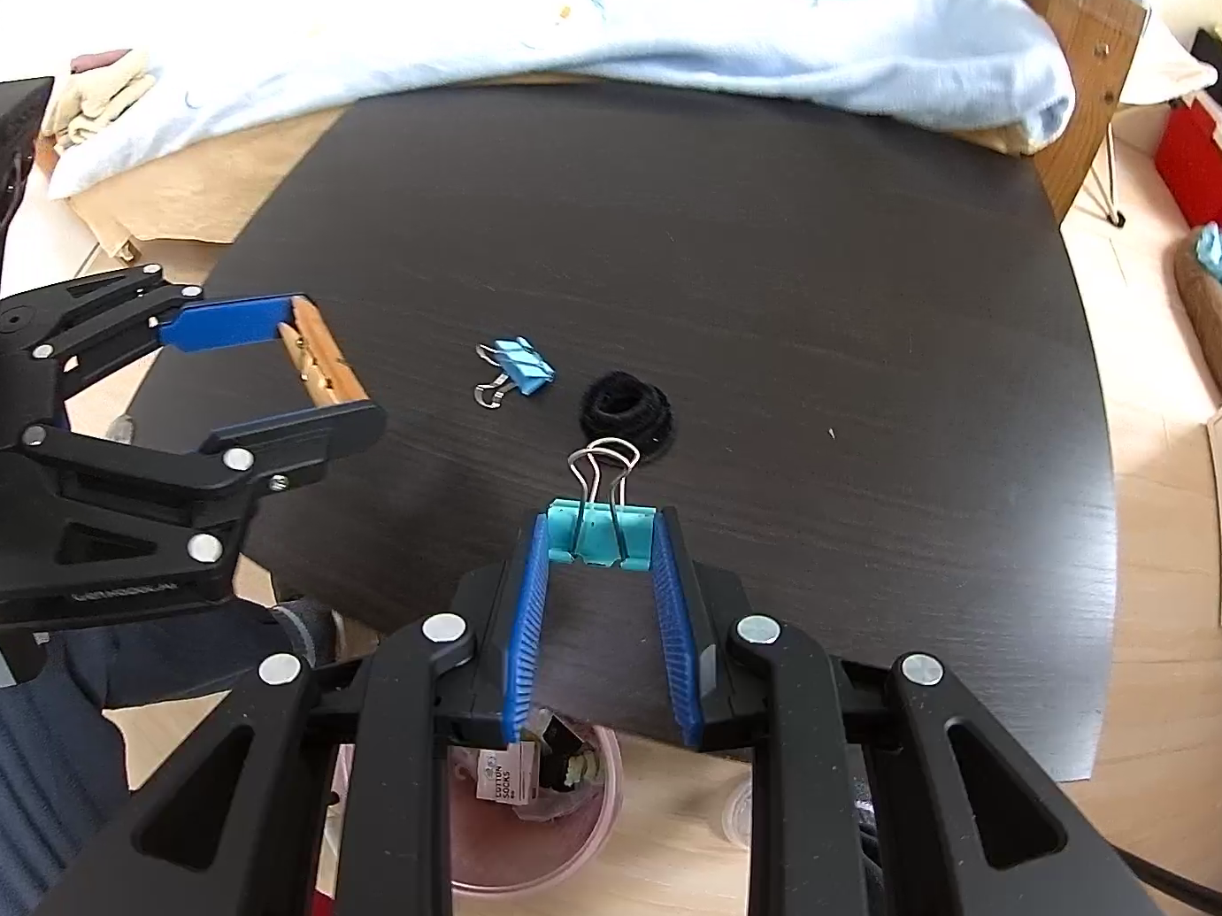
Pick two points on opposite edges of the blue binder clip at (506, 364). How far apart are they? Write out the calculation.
Physical span ≈ 2.4 cm
Opposite edges: (496, 339), (516, 389)
Span in pixels = √((516 - 496)² + (389 - 339)²) = 54 px
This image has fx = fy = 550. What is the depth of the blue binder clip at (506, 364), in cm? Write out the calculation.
Depth = focal length · physical span / span in pixels = 550 · 2.4 / 54 = 24.4 cm
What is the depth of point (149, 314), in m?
0.135
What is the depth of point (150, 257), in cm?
109.7
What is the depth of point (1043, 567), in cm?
15.9
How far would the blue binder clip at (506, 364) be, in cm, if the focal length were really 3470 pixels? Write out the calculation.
Depth = focal length · physical span / span in pixels = 3470 · 2.4 / 54 = 154.2 cm
